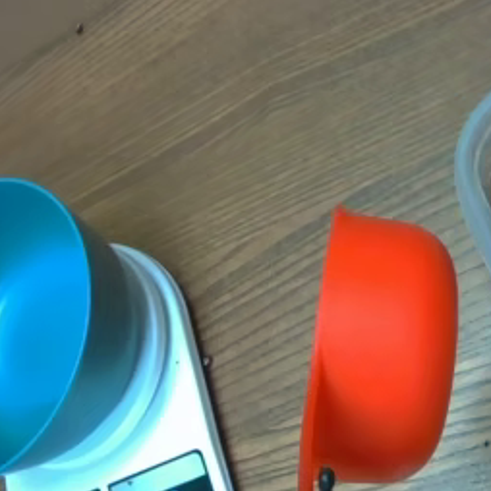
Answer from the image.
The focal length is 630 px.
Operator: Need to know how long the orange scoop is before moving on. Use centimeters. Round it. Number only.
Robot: 5
